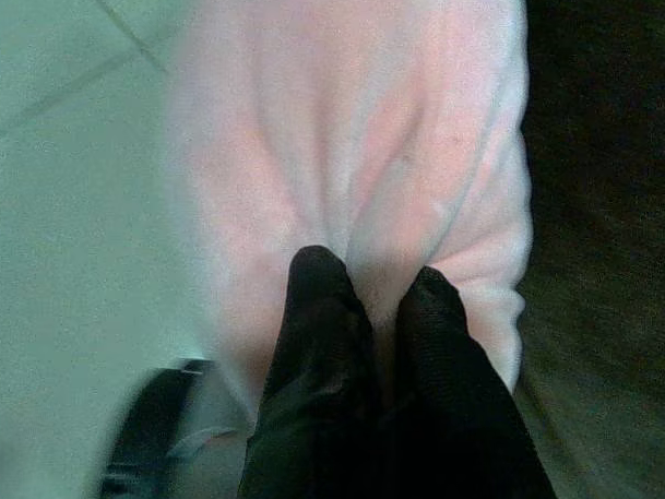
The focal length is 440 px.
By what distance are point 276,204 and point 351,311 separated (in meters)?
0.041

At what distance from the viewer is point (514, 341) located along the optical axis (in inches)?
4.21

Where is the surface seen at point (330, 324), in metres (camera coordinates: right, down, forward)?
(0.000, 0.012, 0.070)

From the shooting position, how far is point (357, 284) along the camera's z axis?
8.1 centimetres

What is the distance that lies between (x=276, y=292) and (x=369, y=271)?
24 mm

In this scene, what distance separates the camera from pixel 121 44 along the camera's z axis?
48.7cm

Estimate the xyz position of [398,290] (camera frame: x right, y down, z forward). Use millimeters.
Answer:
(12, 8, 83)

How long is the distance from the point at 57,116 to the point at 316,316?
1.652 feet

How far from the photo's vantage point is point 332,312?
0.072 m

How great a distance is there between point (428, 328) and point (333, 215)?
0.038m

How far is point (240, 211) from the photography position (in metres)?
0.105

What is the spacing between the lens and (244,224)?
104mm

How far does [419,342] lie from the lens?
0.069m

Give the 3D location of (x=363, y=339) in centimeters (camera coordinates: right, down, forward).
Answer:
(0.5, 1.4, 6.7)

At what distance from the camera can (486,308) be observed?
4.13 inches

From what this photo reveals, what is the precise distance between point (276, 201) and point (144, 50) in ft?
1.571

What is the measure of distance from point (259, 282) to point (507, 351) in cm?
5.9

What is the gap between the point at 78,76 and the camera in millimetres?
473
